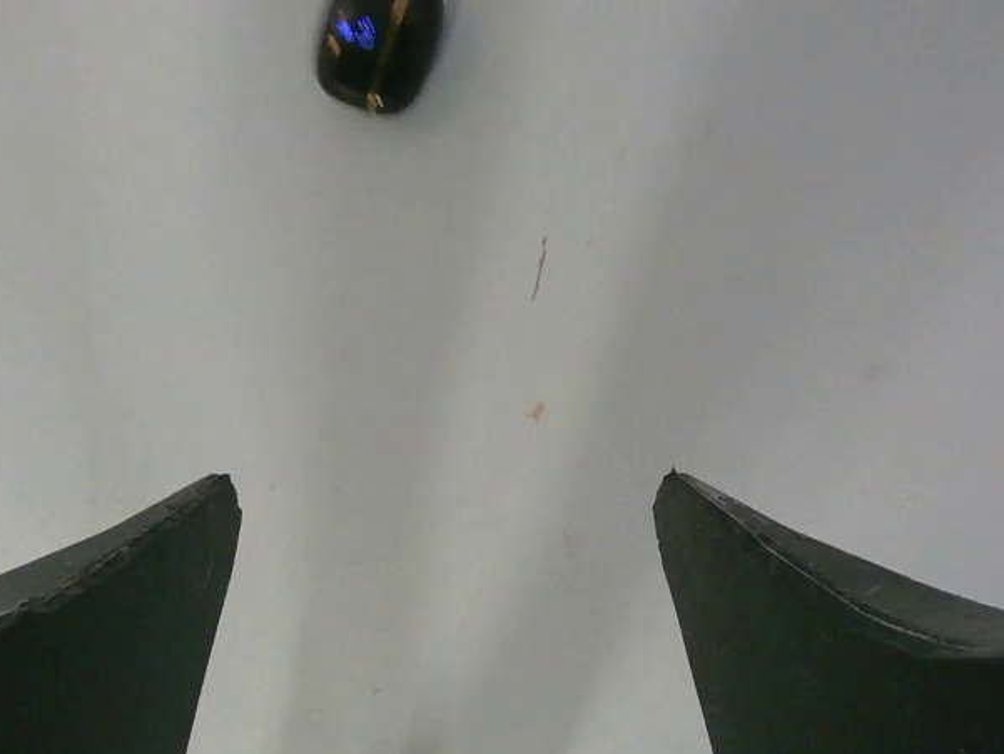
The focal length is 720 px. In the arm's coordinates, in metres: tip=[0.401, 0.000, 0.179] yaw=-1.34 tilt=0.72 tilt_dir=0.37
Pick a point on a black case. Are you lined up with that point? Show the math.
Black case: pixel (380, 50)
Spot straight below the gripper: (497, 377)
Error right in the image ≈ -0.045 m
Error up in the image ≈ 0.130 m
Image right, in the arm's axes = (cos(yaw), sin(yaw)) = (cos(-1.34), sin(-1.34)) = (0.229, -0.973)
Image up, in the arm's axes = (-sin(yaw), cos(yaw)) = (0.973, 0.229)
Move = error right × image right + error up × image up = -0.045 × (0.229, -0.973) + 0.130 × (0.973, 0.229) = (0.116, 0.074) m
Goal = tip + move = (0.401, 0.000) + (0.116, 0.074) = (0.517, 0.074) m
Length of the move = √(0.116² + 0.074²) = 0.138 m
Lined up (within 0.02 m)? 0.138 ≥ 0.02, so no
